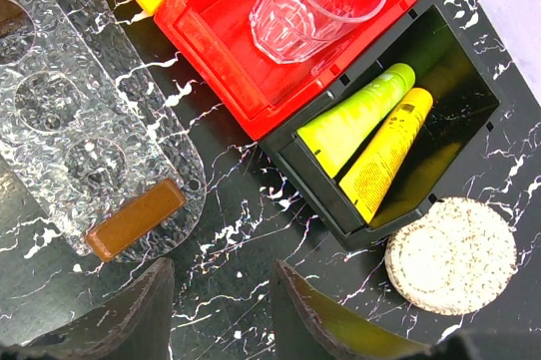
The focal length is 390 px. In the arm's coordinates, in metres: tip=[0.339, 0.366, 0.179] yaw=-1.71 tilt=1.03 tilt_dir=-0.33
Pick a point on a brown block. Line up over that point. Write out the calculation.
Brown block: pixel (142, 214)
Spot straight below the gripper: (162, 271)
Offset right in the picture ~ -0.023 m
Offset up in the picture ~ 0.032 m
Picture right, in the arm's axes = (cos(yaw), sin(yaw)) = (cos(-1.71), sin(-1.71)) = (-0.139, -0.990)
Picture up, in the arm's axes = (-sin(yaw), cos(yaw)) = (0.990, -0.139)
Move = offset right * picture right + offset up * picture up = -0.023 * (-0.139, -0.990) + 0.032 * (0.990, -0.139) = (0.035, 0.018) m
Goal = tip + move = (0.339, 0.366) + (0.035, 0.018) = (0.374, 0.384) m
Length of the move = sqrt(0.035**2 + 0.018**2) = 0.039 m
Already lined up (within 0.02 m)? 0.039 >= 0.02, so no
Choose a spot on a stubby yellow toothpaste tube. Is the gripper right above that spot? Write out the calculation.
Stubby yellow toothpaste tube: pixel (366, 182)
Spot straight below the gripper: (162, 271)
Offset right in the picture ~ 0.159 m
Offset up in the picture ~ 0.071 m
Picture right, in the arm's axes = (cos(yaw), sin(yaw)) = (cos(-1.71), sin(-1.71)) = (-0.139, -0.990)
Picture up, in the arm's axes = (-sin(yaw), cos(yaw)) = (0.990, -0.139)
Move = offset right * picture right + offset up * picture up = 0.159 * (-0.139, -0.990) + 0.071 * (0.990, -0.139) = (0.048, -0.167) m
Goal = tip + move = (0.339, 0.366) + (0.048, -0.167) = (0.387, 0.199) m
Length of the move = sqrt(0.048**2 + (-0.167)**2) = 0.174 m
Lined up (within 0.02 m)? 0.174 >= 0.02, so no
